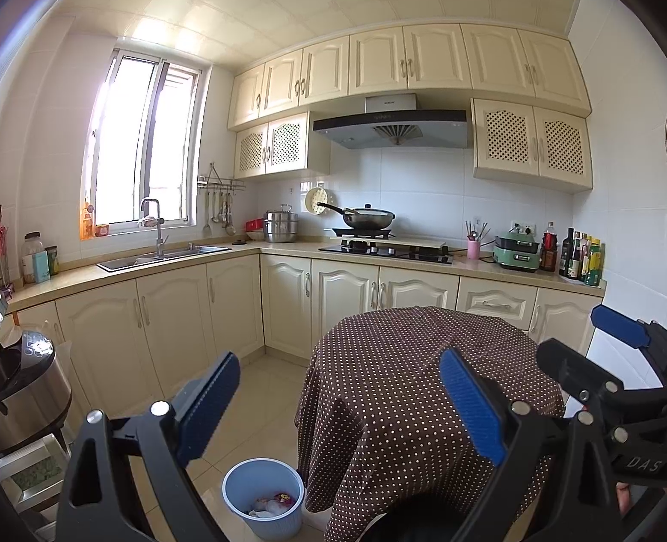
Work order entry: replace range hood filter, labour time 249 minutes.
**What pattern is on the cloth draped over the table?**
Small white polka dots

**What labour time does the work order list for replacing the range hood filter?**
249 minutes

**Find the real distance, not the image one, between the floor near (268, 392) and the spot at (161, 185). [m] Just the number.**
1.66

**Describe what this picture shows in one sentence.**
A kitchen with cream cabinets, a sink by a bright window, a gas stove under a range hood and a cloth-covered table, seen past dark gripper arms with blue pads.

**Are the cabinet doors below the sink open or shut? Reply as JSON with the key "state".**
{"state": "shut"}

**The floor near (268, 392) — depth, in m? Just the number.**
1.41

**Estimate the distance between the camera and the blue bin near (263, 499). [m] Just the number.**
0.65

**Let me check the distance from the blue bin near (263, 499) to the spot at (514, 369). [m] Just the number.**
0.91

